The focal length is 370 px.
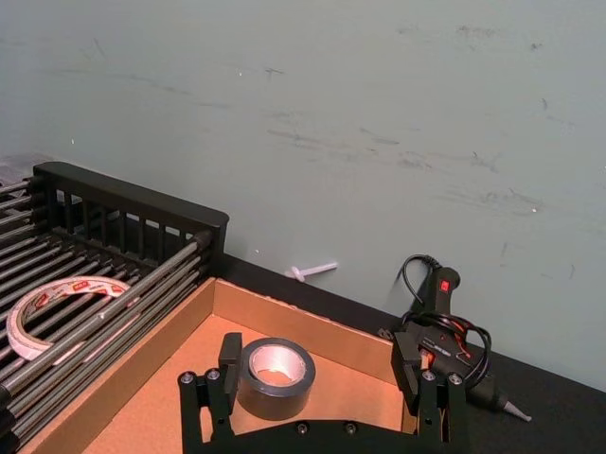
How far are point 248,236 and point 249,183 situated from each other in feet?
0.224

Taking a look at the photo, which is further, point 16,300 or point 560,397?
point 560,397

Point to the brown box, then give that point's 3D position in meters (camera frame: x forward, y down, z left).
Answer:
(313, 331), at (0.330, 0.088, -0.008)

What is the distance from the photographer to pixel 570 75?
0.295 m

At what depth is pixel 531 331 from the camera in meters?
0.379

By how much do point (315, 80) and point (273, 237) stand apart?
18.2cm

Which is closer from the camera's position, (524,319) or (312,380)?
(312,380)

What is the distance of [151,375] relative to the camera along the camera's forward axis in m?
0.282

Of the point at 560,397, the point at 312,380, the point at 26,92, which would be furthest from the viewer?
the point at 26,92

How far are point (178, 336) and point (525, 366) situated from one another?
0.340 meters

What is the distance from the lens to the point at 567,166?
0.317 m

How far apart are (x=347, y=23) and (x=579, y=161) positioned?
0.235 metres

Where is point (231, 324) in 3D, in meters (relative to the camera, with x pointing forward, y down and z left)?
(0.352, 0.087, 0.070)

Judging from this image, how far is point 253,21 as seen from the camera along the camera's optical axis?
364mm

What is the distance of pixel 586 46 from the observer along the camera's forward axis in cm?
28.6

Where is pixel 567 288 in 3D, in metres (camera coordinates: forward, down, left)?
(0.352, 0.053, -0.250)

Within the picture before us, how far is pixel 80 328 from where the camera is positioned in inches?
8.29

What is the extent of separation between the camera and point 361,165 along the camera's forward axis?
37.9 cm
